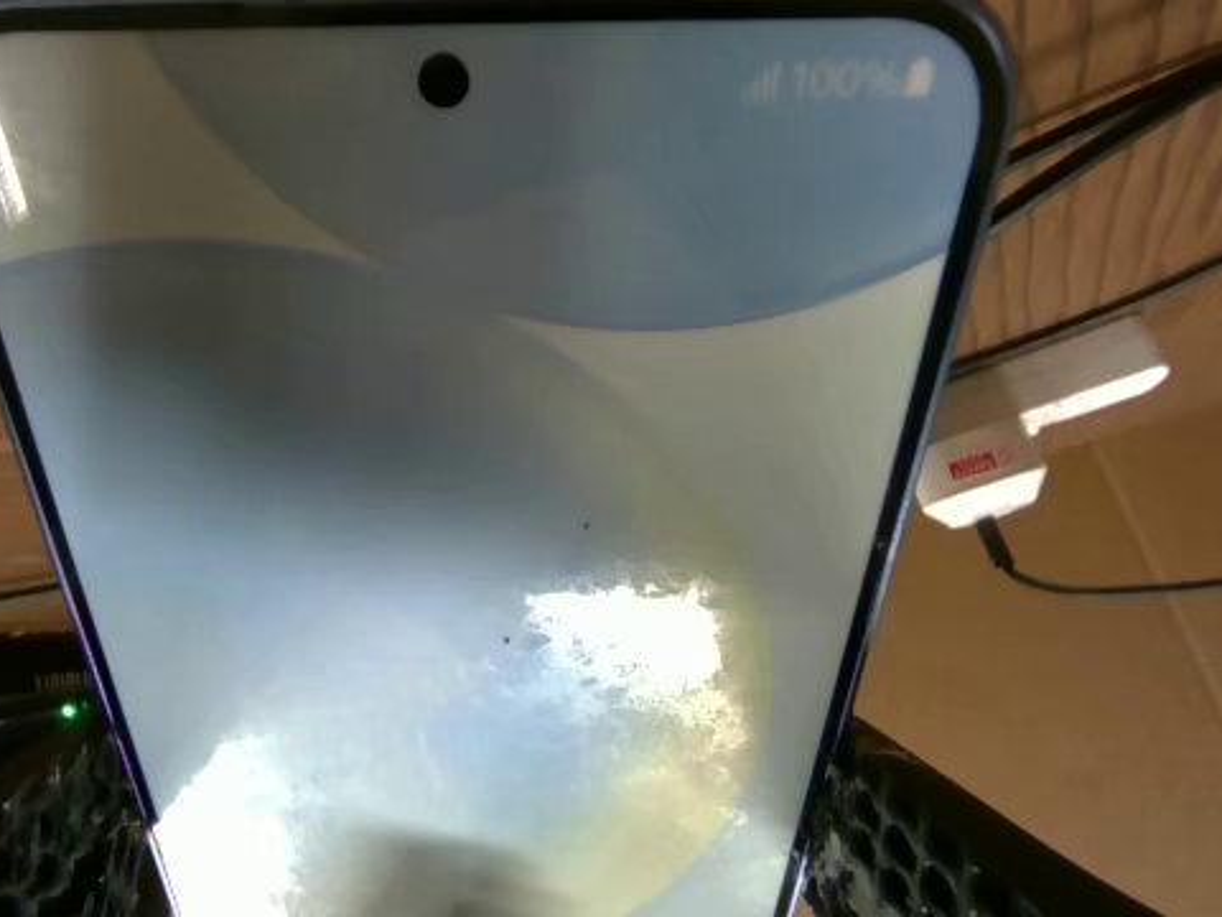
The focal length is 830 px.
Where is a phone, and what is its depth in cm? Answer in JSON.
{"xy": [464, 284], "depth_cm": 6.3}
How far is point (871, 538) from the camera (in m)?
0.073
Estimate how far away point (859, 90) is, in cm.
5.6
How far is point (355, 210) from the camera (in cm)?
6.1
